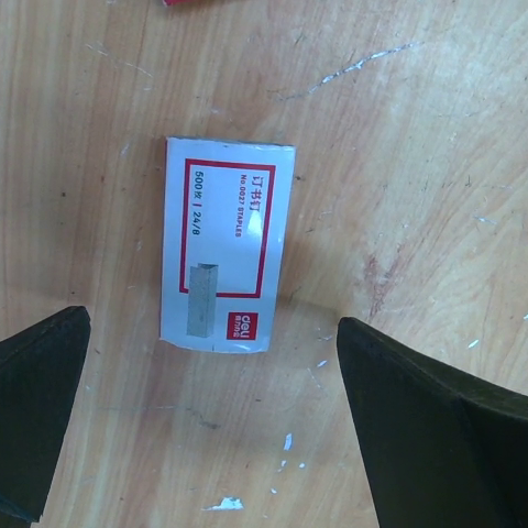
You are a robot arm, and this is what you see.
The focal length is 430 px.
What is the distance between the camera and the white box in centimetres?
13.4 centimetres or so.
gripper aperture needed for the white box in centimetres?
3.9 centimetres
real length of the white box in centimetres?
Roughly 6.8 centimetres.
